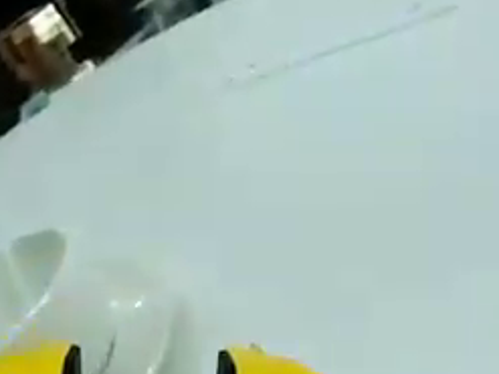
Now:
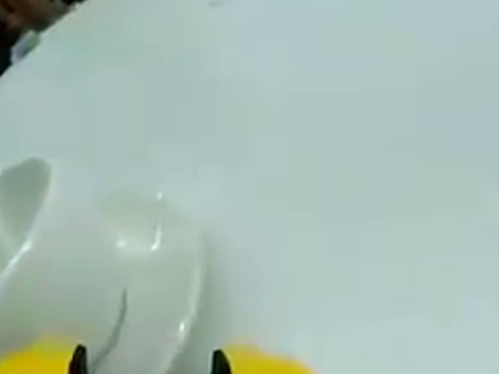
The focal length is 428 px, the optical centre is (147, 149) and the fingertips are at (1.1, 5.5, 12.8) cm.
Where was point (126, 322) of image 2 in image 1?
[113, 357]
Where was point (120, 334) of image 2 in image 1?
[108, 365]
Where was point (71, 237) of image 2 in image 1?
[73, 293]
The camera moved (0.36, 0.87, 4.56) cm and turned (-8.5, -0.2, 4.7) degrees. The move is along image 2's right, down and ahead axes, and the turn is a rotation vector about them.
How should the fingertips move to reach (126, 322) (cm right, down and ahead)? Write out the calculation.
Same point in image 1: (113, 357)
Lens distortion: too large to triangulate
Depth ≈ 13.9 cm
Right of the camera ≈ -0.7 cm
Down from the camera ≈ 6.0 cm
From the fingertips = (right, down, depth) - fingertips = (-0.7, 6.0, 13.9) - (1.1, 5.5, 12.8) = (-1.8, 0.5, 1.1) cm
Between the fingers? maybe
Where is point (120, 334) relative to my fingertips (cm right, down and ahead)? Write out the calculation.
Same point in image 1: (108, 365)
Lens distortion: too large to triangulate
Depth ≈ 13.6 cm
Right of the camera ≈ -0.9 cm
Down from the camera ≈ 6.3 cm
From the fingertips = (right, down, depth) - fingertips = (-0.9, 6.3, 13.6) - (1.1, 5.5, 12.8) = (-2.0, 0.8, 0.8) cm
Between the fingers? maybe
